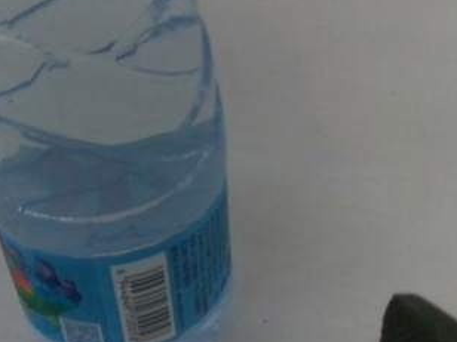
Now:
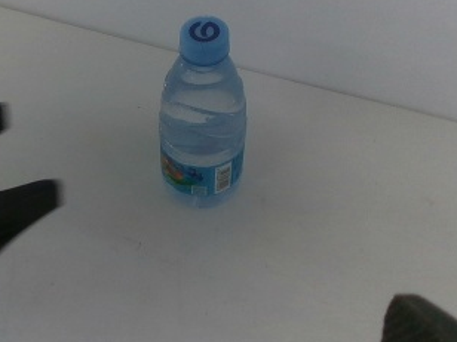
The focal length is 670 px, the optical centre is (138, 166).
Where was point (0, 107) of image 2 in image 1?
moved
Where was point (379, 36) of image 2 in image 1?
out of view
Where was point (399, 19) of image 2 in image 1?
out of view
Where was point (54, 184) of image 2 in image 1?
moved
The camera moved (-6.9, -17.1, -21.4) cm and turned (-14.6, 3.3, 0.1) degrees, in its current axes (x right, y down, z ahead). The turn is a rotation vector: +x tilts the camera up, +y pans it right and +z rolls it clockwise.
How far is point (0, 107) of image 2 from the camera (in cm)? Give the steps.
In image 1: it moved, so can't triangulate
Estimated depth ≈ 42.8 cm
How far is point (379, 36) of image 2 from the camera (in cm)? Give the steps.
In image 1: out of view, so can't triangulate
Estimated depth ≈ 54.6 cm
